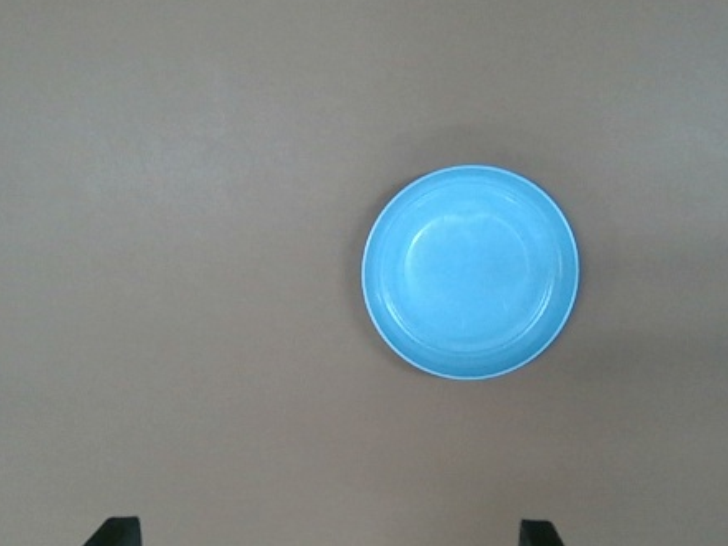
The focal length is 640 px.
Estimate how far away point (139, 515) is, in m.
0.671
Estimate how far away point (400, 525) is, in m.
0.663
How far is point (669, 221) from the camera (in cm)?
60.3
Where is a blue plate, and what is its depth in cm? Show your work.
Position in the image: (469, 266)
Edge pixels: (362, 272), (578, 272)
Apparent size = 578 − 362 = 216 px
Real size ≈ 20.0 cm
Distance from the camera = focal length × real size / apparent size = 640 × 20.0 / 216 = 59.3 cm
